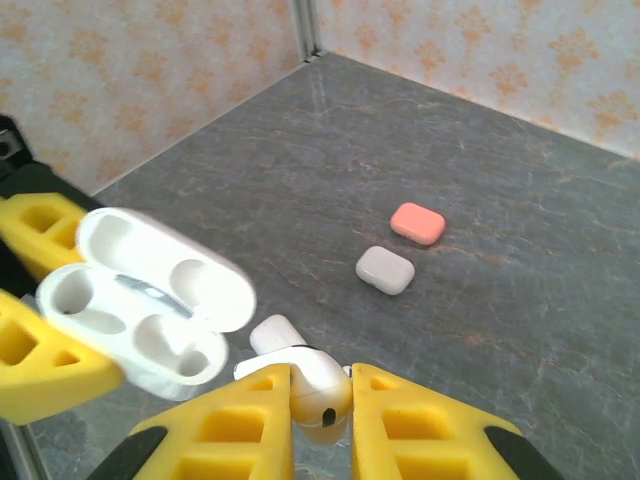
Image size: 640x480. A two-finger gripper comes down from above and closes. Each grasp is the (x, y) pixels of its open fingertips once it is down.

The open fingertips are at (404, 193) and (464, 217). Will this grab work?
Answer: No

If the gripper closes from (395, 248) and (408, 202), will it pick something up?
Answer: Yes

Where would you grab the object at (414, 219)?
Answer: [[386, 216], [449, 242]]

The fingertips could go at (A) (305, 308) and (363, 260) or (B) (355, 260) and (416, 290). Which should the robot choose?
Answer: B

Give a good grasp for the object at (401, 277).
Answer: [[347, 293], [399, 245]]

